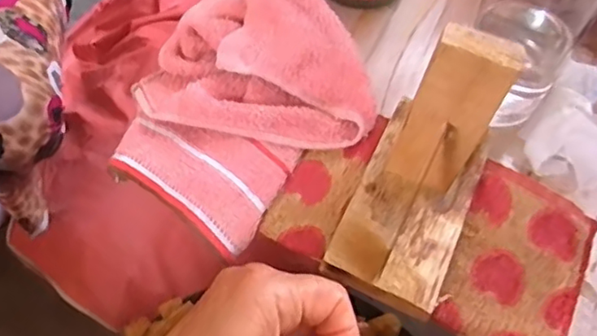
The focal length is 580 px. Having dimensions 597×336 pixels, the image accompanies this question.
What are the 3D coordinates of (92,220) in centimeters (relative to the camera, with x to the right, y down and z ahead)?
(-25.7, 6.5, 70.8)

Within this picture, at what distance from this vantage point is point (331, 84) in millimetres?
444

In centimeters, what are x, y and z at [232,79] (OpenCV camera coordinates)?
(-5.1, -6.7, 43.6)

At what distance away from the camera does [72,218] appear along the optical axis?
708 mm

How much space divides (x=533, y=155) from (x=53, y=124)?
0.43 metres

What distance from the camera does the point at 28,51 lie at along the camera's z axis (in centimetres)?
54.4

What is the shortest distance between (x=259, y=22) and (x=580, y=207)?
0.868 feet

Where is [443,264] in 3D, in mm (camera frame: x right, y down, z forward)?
(89, 60, 384)

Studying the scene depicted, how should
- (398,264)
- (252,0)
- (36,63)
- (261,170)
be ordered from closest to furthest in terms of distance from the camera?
(398,264)
(261,170)
(252,0)
(36,63)

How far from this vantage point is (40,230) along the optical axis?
26.85 inches

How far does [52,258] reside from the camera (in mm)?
706

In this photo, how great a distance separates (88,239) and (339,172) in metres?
0.41

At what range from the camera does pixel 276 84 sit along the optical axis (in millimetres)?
430

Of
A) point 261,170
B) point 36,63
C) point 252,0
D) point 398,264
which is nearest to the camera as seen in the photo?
point 398,264

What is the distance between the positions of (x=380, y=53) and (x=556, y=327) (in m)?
0.24

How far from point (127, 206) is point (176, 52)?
30.7 centimetres

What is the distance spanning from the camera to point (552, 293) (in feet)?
1.29

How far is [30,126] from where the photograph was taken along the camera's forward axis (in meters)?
0.53

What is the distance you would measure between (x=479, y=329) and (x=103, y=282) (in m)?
0.48

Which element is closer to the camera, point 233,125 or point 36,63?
point 233,125

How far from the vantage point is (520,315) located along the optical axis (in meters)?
0.39

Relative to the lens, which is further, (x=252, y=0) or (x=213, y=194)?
(x=252, y=0)
